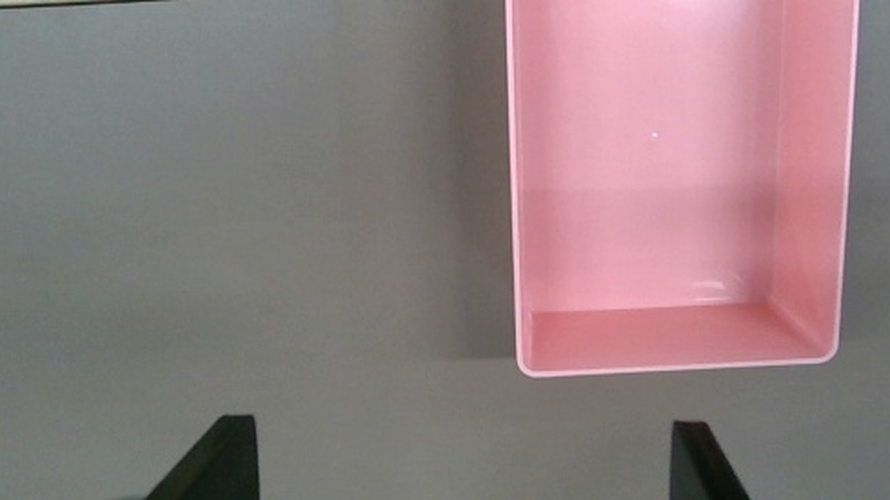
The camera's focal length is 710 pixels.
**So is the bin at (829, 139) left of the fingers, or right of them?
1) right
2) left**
1

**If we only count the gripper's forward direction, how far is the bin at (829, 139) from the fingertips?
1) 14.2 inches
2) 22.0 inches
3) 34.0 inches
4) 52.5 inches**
1

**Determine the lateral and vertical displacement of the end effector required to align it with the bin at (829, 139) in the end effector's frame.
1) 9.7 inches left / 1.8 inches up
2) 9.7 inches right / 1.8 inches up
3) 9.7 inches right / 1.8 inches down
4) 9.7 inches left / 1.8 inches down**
2

